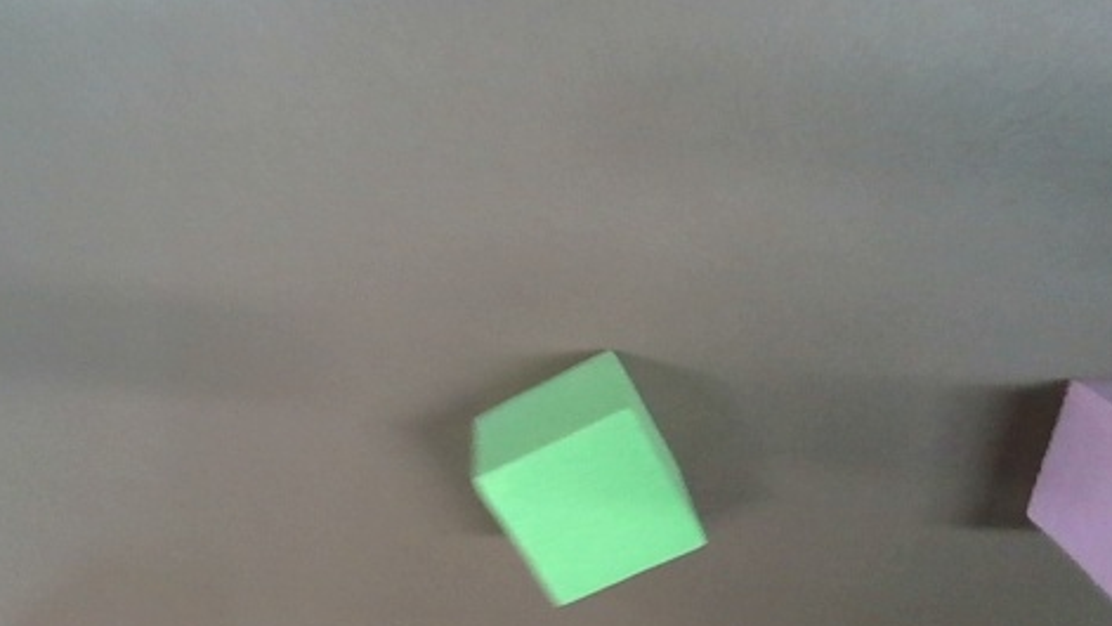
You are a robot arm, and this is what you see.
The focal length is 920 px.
How wide does the hand have to open to take the green block?
A) 0.132 meters
B) 0.030 meters
C) 0.063 meters
D) 0.014 meters
C)

Give me the depth of the green block.
A) 0.103 meters
B) 0.217 meters
C) 0.149 meters
D) 0.314 meters
D)

